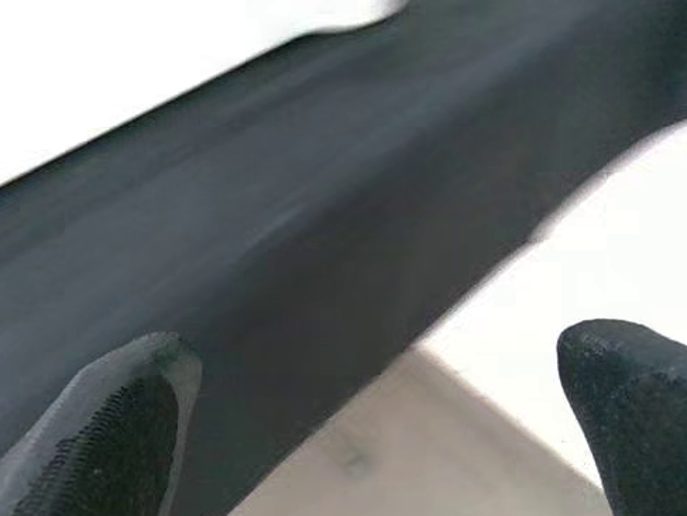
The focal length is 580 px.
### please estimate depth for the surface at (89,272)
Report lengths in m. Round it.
~0.20 metres.

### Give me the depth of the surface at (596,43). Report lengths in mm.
~285 millimetres.

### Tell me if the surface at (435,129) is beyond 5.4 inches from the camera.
Yes.

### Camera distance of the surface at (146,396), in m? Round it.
~0.08 metres.

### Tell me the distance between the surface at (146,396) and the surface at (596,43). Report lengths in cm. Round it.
~28 centimetres.

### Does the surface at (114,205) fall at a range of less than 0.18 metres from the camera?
No.

